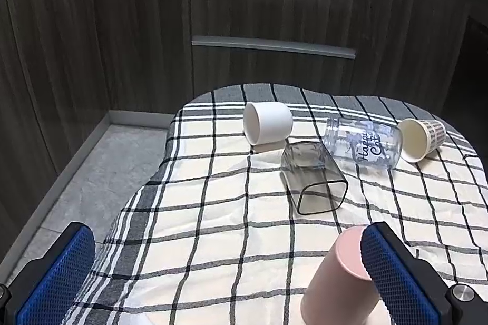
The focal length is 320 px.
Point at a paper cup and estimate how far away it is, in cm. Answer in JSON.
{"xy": [422, 135], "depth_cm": 46.6}
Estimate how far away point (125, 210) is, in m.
0.413
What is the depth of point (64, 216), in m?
1.002
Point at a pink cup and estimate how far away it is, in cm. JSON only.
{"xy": [341, 295], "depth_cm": 23.6}
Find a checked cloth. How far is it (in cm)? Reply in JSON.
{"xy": [192, 292], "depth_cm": 31.8}
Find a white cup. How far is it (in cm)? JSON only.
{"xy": [267, 121], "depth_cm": 49.8}
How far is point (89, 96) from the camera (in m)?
1.196
